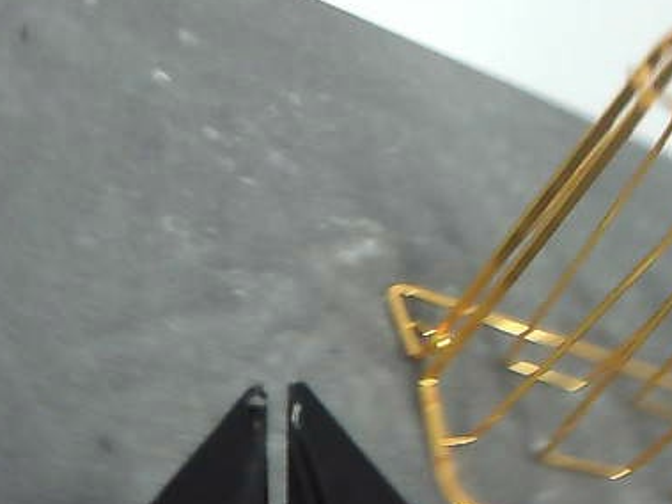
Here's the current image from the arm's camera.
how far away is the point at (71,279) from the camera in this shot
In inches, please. ~12.0 inches
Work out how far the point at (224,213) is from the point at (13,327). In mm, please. ~139 millimeters
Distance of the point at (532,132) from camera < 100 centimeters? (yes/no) Yes
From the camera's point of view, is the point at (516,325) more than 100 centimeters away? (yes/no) No
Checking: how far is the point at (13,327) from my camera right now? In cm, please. ~27.4 centimeters
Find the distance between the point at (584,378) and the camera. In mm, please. ~449 millimeters
